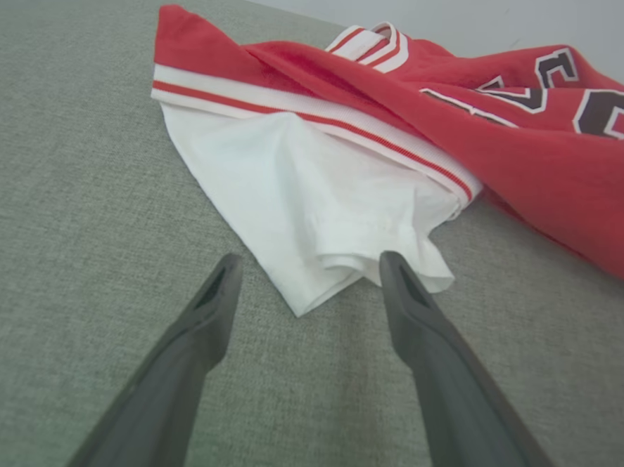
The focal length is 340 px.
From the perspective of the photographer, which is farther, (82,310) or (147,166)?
(147,166)

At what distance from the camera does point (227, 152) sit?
15.7 centimetres

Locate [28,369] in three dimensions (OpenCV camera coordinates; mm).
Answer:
(-87, 42, 99)

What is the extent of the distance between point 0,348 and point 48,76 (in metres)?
0.155

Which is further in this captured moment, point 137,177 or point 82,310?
point 137,177

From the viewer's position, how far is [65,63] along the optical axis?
0.638 ft

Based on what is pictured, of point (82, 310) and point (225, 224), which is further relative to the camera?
point (225, 224)

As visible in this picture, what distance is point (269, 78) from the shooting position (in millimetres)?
170

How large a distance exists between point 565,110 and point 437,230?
0.294 feet

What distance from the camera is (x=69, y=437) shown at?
0.091 metres

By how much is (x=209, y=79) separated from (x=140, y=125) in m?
0.041

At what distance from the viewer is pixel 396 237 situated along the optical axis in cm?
12.3

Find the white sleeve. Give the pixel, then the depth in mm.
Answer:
(314, 217), 126 mm

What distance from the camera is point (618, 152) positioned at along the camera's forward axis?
0.135 metres

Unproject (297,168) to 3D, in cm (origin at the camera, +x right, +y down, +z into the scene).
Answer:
(-0.6, -2.7, 14.0)

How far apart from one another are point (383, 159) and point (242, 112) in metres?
0.071

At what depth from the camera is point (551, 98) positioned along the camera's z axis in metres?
0.172

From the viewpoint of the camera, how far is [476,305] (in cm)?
14.0
